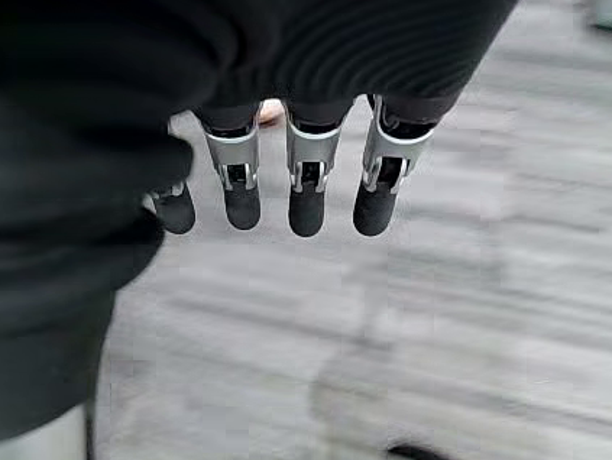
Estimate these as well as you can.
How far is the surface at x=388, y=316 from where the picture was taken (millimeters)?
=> 669 millimeters
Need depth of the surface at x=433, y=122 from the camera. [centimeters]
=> 14.1 centimeters
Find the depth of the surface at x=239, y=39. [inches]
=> 2.5 inches
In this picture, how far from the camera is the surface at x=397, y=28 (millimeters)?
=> 75 millimeters
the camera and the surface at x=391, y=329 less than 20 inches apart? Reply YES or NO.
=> NO
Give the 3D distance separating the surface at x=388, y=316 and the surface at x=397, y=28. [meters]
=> 0.624 meters
